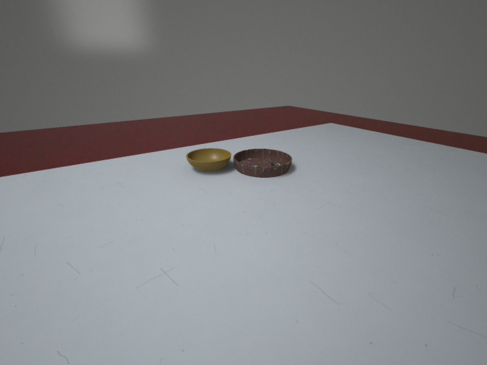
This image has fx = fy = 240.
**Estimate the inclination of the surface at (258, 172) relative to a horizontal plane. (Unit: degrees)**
79°

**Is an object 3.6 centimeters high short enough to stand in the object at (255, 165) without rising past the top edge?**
no

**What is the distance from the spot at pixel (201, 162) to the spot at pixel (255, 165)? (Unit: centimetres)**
12.0 centimeters

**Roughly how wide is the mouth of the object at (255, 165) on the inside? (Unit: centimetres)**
11.6 centimeters

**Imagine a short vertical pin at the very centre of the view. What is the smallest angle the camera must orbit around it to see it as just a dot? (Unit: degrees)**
65°

